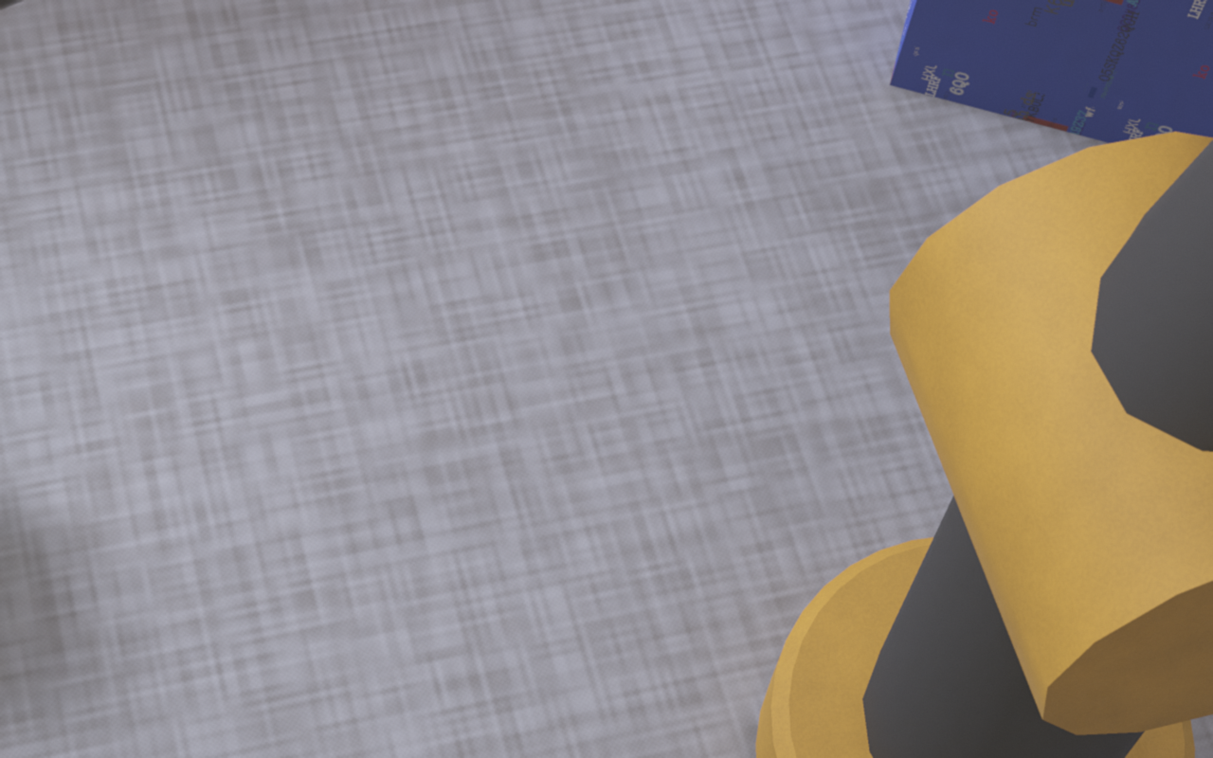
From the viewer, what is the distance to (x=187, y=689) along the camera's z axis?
2.107ft

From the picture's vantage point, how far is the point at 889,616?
63.4 cm

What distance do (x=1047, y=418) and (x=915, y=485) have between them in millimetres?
235

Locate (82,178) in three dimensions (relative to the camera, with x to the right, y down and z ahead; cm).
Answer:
(-15.8, -6.0, 72.2)

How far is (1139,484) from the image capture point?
44.6cm

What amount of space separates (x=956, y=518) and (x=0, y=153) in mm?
341

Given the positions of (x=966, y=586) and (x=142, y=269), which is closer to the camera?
(x=966, y=586)

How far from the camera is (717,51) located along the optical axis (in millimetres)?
770

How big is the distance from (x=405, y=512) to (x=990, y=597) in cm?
21.2

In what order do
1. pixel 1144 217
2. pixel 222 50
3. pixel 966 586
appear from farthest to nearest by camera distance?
pixel 222 50 > pixel 966 586 > pixel 1144 217

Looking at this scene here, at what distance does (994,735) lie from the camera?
554 millimetres

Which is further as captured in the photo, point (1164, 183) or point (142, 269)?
point (142, 269)

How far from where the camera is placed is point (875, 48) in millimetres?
776

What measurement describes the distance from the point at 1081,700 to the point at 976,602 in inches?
2.06

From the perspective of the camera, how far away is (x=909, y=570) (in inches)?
25.26

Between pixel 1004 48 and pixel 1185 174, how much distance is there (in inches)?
11.61

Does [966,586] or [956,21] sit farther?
[956,21]

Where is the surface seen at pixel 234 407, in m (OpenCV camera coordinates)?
(-0.107, 0.008, 0.687)

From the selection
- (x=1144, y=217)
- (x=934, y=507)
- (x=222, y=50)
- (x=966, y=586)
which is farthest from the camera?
(x=222, y=50)

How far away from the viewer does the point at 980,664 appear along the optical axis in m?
0.534

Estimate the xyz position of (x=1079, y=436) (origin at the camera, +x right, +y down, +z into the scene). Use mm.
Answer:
(90, 11, 456)

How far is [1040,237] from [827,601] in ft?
0.613

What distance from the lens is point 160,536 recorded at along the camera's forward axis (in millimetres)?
664
